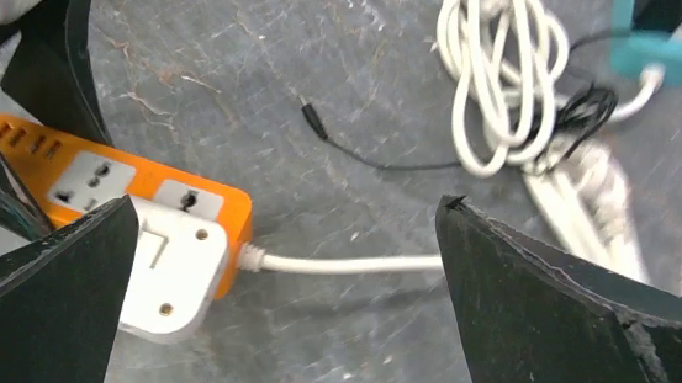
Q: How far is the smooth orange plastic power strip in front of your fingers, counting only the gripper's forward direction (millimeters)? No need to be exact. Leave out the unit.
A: 94
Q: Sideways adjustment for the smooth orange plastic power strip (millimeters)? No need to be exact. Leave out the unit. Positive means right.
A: -130
